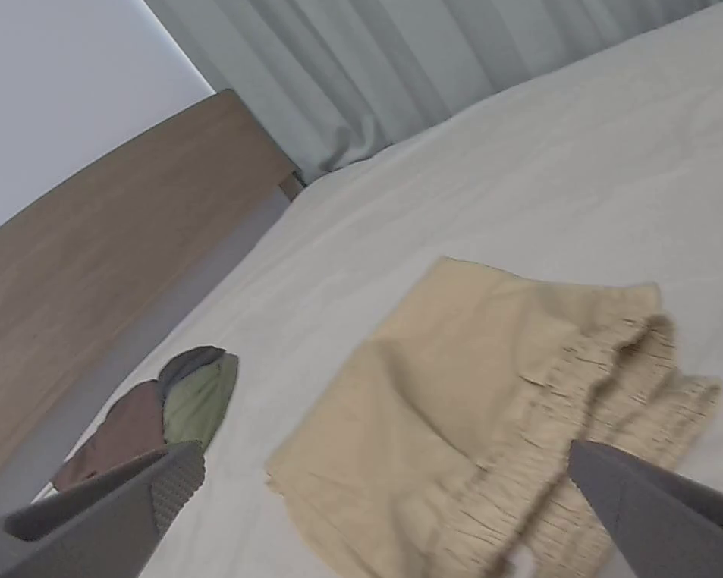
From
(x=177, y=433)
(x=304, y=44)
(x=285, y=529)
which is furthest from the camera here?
(x=304, y=44)

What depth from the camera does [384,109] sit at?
3.680ft

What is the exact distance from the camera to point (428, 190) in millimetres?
656

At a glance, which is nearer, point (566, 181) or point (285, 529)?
point (285, 529)

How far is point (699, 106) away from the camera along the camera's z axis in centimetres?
33.2

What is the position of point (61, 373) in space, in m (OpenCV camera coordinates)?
(-0.698, 0.209, 0.790)

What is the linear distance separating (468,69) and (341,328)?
84.3cm

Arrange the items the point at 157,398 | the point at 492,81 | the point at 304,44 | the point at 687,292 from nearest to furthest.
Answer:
the point at 687,292, the point at 157,398, the point at 492,81, the point at 304,44

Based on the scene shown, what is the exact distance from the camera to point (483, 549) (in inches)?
5.73

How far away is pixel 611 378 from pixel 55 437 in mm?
1061

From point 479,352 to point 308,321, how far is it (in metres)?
0.32

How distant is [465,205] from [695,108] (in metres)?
0.32

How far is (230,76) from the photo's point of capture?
119.0 centimetres

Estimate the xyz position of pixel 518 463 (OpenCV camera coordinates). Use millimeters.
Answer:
(69, 79, 162)

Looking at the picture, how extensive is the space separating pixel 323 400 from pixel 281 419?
12.1 centimetres

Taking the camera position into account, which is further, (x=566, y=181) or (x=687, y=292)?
(x=566, y=181)

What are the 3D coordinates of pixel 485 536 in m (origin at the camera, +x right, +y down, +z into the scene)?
(0.051, 0.106, 0.149)

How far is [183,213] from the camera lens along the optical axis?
109.0cm

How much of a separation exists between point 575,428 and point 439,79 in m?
1.04

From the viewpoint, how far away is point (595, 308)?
0.697 feet

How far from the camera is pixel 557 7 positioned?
72.0cm

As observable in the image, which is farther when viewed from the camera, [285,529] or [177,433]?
[177,433]

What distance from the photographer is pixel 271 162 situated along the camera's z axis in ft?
4.35
